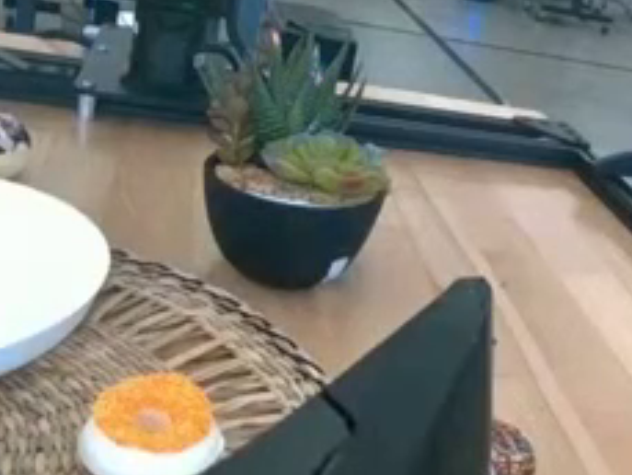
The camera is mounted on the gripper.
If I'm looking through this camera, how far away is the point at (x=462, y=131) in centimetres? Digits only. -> 80.8
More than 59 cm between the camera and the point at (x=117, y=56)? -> Yes.
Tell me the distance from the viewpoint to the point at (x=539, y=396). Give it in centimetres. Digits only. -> 45.4
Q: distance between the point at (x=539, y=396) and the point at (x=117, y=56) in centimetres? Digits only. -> 45.2
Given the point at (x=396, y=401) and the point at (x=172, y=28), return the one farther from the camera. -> point at (x=172, y=28)
